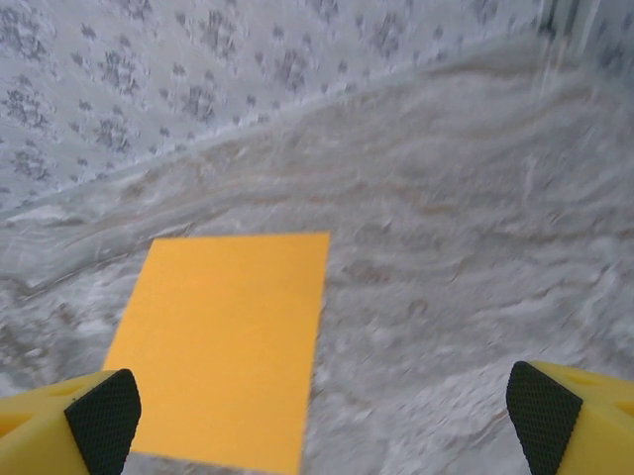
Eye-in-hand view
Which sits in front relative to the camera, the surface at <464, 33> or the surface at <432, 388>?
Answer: The surface at <432, 388>
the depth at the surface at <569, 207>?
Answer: Around 30.5 centimeters
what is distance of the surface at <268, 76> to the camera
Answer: Around 44.1 centimeters
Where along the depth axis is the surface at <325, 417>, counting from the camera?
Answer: Around 26.6 centimeters
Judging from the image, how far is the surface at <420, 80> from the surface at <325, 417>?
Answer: Around 36.0 centimeters
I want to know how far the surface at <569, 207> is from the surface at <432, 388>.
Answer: Around 18.1 centimeters
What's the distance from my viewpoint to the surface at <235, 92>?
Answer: Around 44.9 centimeters
